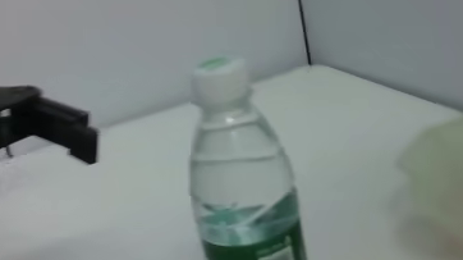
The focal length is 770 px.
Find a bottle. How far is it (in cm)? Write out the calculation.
Location: (248, 226)
Endpoints: (194, 219), (297, 200)
Size in pixels = √((297 − 194)² + (219 − 200)²) = 105 px
True size ≈ 5.9 cm
Distance from the camera = focal length × true size ÷ size in pixels = 770 × 5.9 ÷ 105 = 43.3 cm
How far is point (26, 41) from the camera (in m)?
0.86
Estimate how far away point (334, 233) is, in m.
0.59
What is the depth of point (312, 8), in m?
1.01
